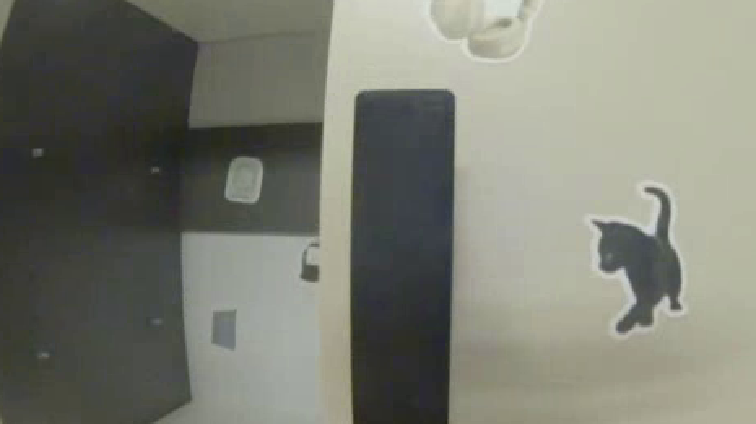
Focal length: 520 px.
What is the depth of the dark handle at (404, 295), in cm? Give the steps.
Actual span ~ 2.6 cm
Opposite edges: (351, 295), (449, 296)
Apparent span = sqrt((449 - 351)**2 + (296 - 295)**2) = 98 px
Distance from the camera = focal length * actual span / apparent span = 520 * 2.6 / 98 = 13.8 cm
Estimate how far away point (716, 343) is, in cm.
16.7
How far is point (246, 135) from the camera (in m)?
0.47
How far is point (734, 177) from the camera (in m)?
0.16
